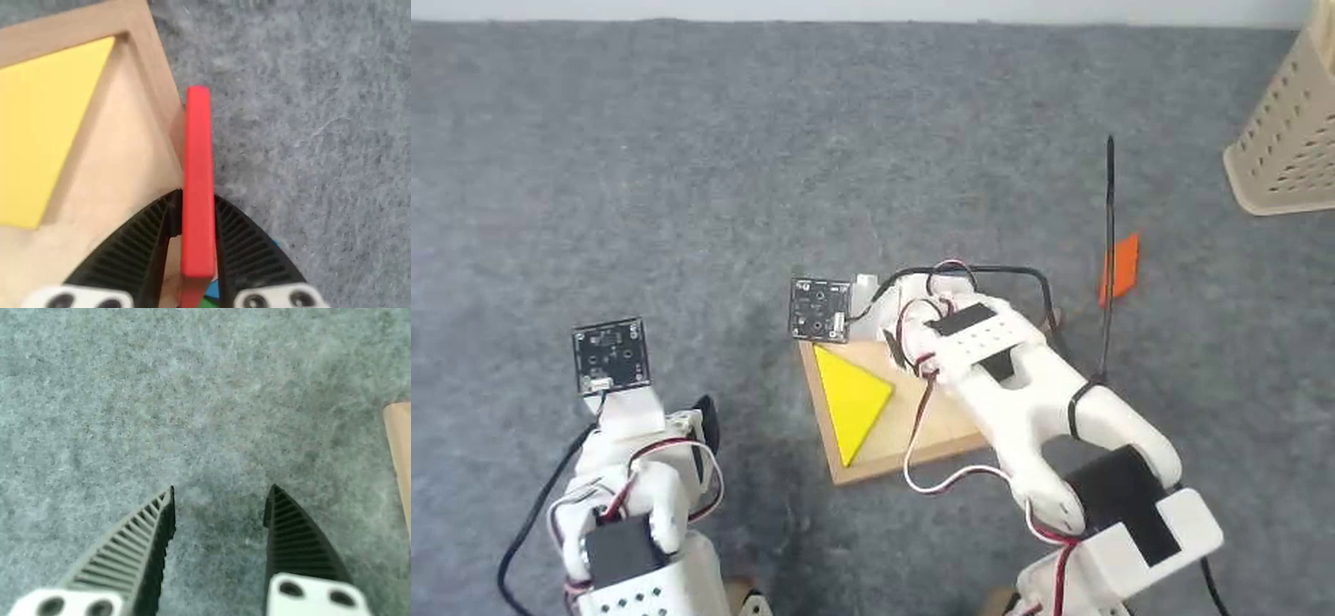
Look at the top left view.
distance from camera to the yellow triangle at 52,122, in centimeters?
9.3 centimeters
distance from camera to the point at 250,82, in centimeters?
14.1 centimeters
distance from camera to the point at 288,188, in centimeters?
16.6 centimeters
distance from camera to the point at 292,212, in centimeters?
17.2 centimeters
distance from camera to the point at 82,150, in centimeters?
10.5 centimeters
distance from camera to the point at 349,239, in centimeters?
20.4 centimeters
